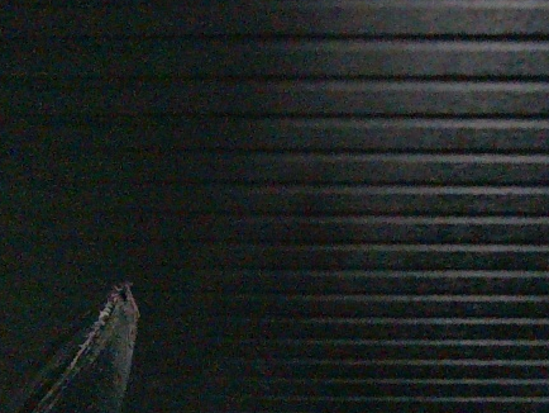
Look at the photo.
Question: How far away does the point @ (x=361, y=134) sit from the point where this was shot?
Answer: 11.6 inches

Question: in the picture how much farther away the spot at (x=244, y=198) is than the spot at (x=249, y=53)
Answer: 1.8 inches

Question: Any idea how far the spot at (x=420, y=169) is from the point @ (x=361, y=134)?
Answer: 1.7 inches

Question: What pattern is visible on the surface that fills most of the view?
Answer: Parallel horizontal ridges

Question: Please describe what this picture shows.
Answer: The picture shows a dimly lit, dark surface with horizontal ridges, and a pointed gripper finger with a worn-looking tip extends into view at the lower left.

Question: From this vantage point, how far off is the spot at (x=469, y=48)?
Answer: 10.5 inches

